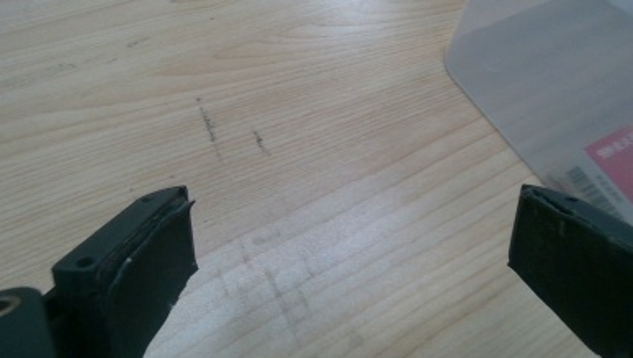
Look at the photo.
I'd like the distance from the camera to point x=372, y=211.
Close to 0.167 metres.

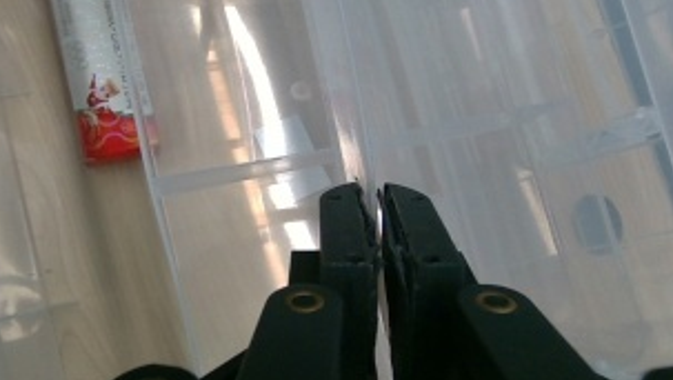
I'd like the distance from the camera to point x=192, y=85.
Close to 0.289 metres.

